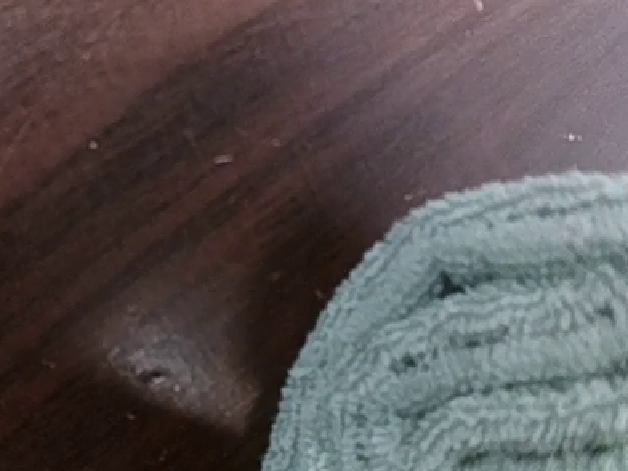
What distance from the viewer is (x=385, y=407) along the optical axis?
0.082m

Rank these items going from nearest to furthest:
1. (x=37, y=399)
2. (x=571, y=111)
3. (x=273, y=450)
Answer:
1. (x=37, y=399)
2. (x=273, y=450)
3. (x=571, y=111)

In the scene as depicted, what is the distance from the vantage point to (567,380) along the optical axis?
0.225ft

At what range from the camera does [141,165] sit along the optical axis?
74 millimetres

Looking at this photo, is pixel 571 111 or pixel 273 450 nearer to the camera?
pixel 273 450

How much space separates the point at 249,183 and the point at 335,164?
0.057ft

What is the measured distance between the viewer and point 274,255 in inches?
3.52

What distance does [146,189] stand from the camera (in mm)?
75

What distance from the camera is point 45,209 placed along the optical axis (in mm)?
67

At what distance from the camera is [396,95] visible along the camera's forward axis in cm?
10.0

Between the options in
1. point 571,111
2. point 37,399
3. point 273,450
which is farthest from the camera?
point 571,111

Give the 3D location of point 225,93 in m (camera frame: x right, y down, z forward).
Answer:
(-0.014, -0.022, 0.080)

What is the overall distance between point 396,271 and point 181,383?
0.039 meters

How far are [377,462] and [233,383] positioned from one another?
2.7 centimetres

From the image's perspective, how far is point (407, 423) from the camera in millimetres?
80

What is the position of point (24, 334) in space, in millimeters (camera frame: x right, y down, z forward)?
(-40, 14, 67)

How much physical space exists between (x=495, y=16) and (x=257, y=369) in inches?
3.72

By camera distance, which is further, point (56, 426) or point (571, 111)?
point (571, 111)

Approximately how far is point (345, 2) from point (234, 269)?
51 mm

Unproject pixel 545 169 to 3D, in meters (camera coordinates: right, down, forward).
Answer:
(0.062, -0.018, 0.134)

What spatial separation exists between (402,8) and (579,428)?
8.0 cm

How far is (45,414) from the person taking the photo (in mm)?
70

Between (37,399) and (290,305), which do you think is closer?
(37,399)
